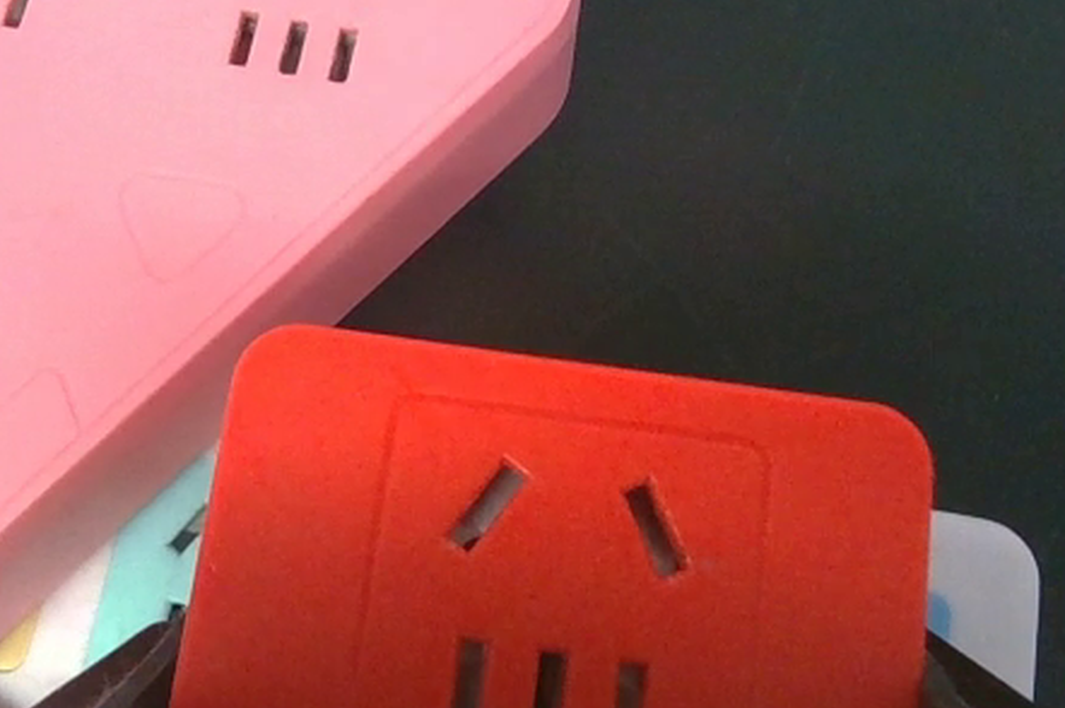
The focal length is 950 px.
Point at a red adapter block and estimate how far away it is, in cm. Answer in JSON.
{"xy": [555, 636], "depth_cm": 7.7}
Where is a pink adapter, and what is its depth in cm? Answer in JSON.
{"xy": [104, 99], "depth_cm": 11.2}
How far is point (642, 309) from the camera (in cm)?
17.0
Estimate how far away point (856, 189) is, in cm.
17.6
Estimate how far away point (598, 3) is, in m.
0.18
